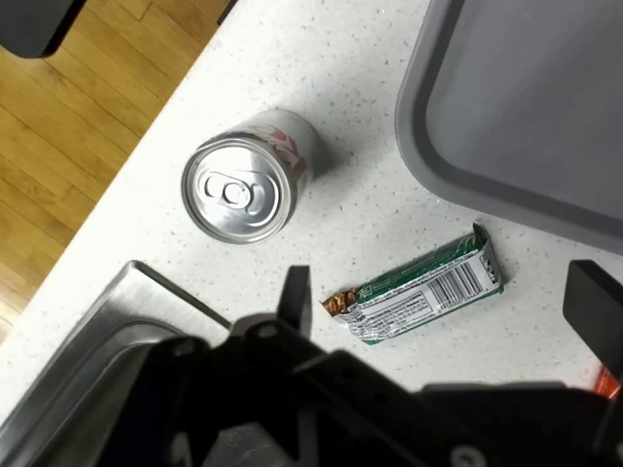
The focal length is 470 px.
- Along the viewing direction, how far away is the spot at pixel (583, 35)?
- Maybe 27.0 centimetres.
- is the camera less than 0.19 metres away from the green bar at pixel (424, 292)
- nope
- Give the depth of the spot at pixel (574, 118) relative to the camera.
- Its depth is about 28.7 centimetres.
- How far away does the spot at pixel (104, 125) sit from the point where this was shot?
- The depth is 129.7 centimetres.
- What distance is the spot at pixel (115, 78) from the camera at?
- The spot at pixel (115, 78) sits about 124.6 centimetres away.
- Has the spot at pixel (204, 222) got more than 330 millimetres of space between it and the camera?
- nope
